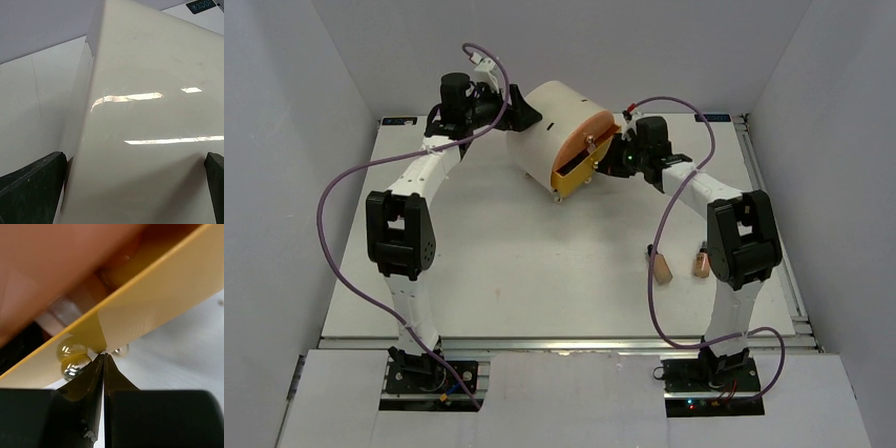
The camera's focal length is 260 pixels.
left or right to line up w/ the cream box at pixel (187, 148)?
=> Right.
